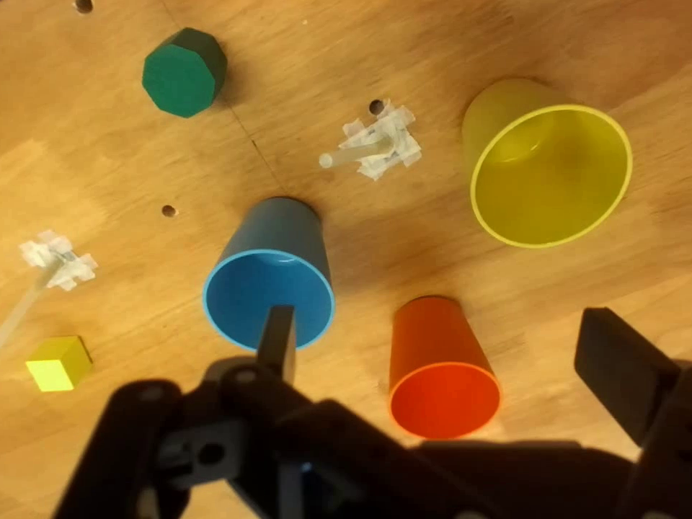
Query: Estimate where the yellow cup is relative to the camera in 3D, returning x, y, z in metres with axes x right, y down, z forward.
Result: 0.131, -0.073, 0.330
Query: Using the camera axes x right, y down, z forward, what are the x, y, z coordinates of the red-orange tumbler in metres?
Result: 0.078, 0.104, 0.384
